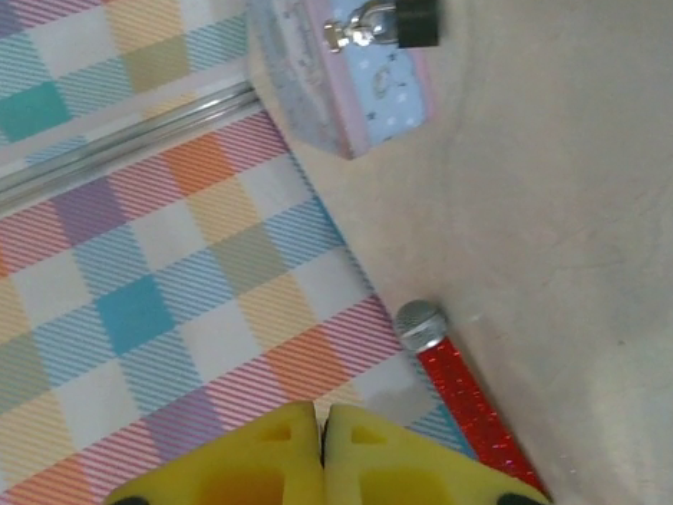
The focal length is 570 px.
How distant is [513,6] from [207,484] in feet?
1.00

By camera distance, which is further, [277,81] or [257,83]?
[257,83]

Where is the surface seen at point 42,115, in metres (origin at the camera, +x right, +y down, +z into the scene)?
(-0.391, -0.182, 0.719)

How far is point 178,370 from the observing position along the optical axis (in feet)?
2.47

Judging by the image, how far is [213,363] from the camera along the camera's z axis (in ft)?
2.50

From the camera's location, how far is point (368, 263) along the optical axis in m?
0.72

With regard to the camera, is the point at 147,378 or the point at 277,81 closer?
the point at 277,81

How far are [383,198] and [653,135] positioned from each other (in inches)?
13.12

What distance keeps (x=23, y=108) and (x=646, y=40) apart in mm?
704

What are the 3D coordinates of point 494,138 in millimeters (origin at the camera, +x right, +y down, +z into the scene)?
(104, -75, 372)

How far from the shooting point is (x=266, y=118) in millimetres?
902

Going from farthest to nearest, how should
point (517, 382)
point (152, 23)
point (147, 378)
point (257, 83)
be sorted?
point (257, 83)
point (147, 378)
point (152, 23)
point (517, 382)

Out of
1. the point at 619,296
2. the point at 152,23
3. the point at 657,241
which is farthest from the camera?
the point at 152,23

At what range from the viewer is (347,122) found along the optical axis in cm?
38.8

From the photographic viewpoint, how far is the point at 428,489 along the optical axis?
7.4 centimetres

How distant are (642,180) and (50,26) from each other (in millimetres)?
612

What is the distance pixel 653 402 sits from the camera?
1.165 feet

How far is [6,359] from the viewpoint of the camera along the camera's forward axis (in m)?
0.73

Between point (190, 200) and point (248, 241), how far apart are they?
0.366 feet

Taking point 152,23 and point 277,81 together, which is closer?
point 277,81

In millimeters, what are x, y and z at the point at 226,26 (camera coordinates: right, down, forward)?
(-151, -309, 748)

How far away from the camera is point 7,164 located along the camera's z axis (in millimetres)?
765

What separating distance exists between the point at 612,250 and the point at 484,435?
298 mm
